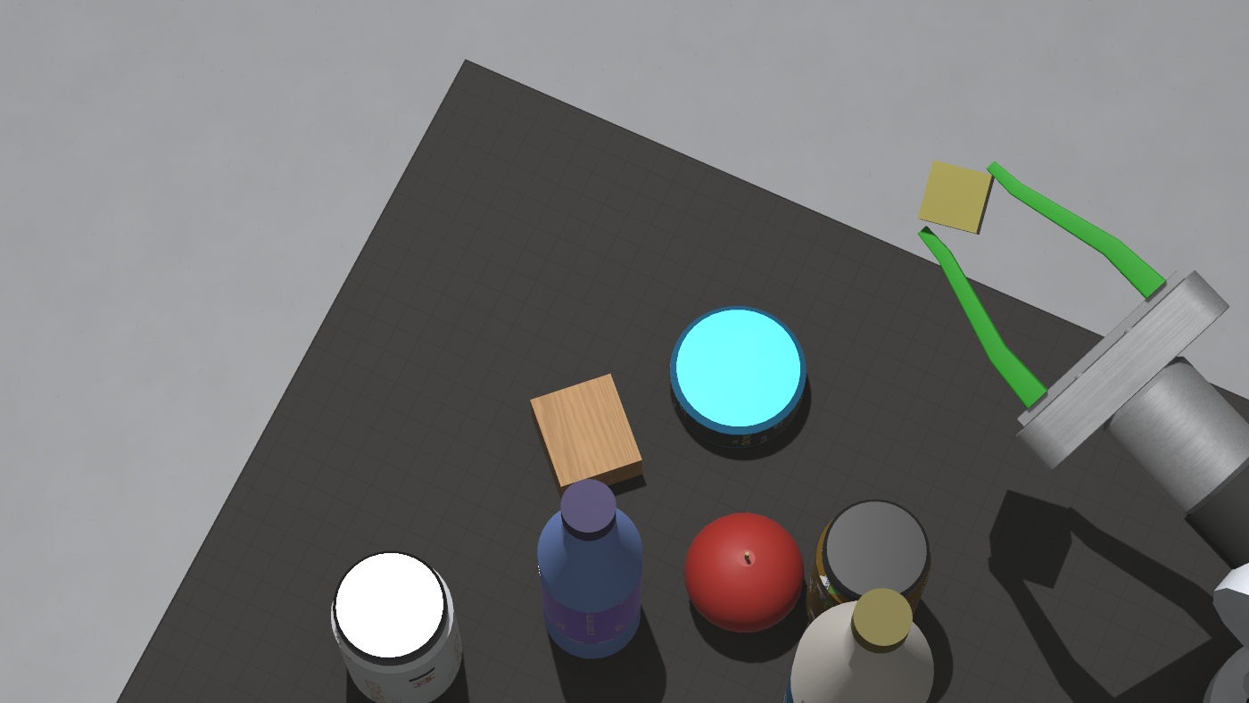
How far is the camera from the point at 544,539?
1.596 metres

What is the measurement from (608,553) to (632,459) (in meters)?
0.178

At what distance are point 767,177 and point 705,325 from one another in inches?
40.37

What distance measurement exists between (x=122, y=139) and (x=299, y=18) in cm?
21.5

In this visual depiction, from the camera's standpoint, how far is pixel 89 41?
2.818 m

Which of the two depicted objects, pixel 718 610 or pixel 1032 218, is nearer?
pixel 718 610

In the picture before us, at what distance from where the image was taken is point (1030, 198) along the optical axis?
144.9cm

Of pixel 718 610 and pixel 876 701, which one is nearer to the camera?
pixel 876 701

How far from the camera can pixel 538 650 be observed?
1727 mm

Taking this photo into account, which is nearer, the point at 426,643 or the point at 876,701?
the point at 876,701

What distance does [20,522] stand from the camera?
265.1 centimetres

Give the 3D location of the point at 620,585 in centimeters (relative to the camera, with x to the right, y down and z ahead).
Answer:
(-0.2, 13.2, 159.2)

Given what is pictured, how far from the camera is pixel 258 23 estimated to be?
2825 mm

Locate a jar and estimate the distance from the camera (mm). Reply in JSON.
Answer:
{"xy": [396, 628], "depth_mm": 1607}

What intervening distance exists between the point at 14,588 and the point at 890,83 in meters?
0.982

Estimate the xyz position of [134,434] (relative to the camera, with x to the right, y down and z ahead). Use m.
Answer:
(-0.466, 0.079, 2.680)

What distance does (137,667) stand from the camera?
1.723 metres

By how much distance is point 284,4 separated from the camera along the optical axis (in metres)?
2.832
